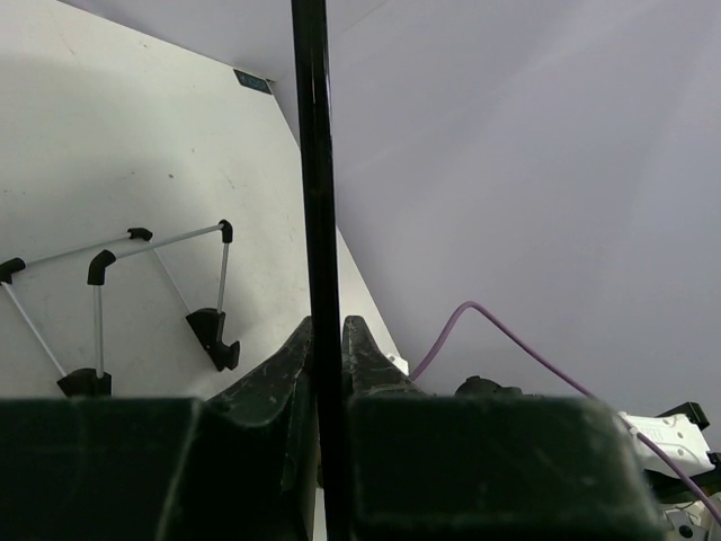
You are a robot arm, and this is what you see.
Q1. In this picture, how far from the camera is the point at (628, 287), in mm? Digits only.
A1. 771

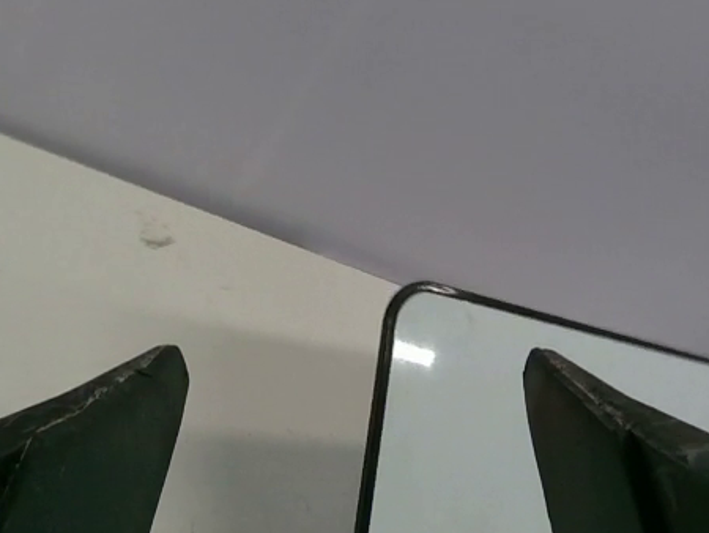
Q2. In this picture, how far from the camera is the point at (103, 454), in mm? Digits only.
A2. 107

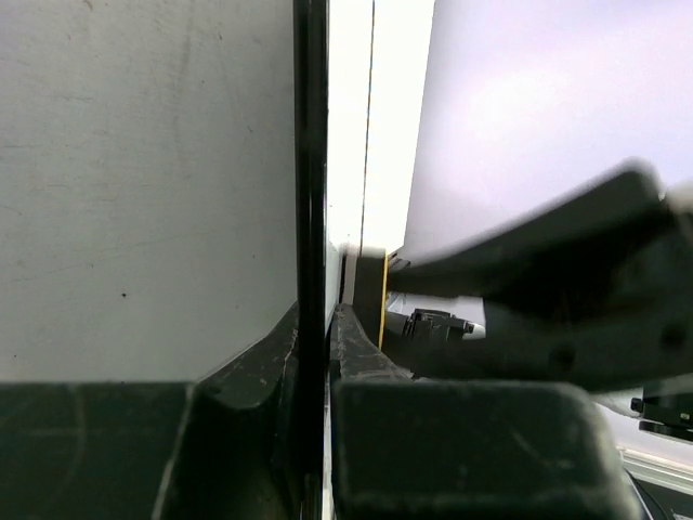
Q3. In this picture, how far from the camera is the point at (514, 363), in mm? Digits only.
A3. 161

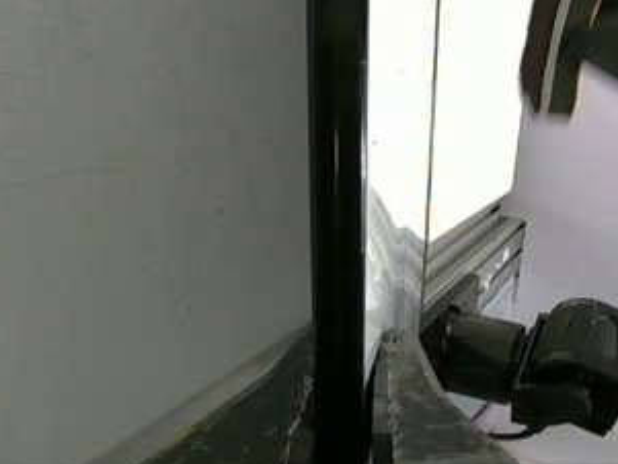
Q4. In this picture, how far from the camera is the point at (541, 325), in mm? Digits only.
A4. 582

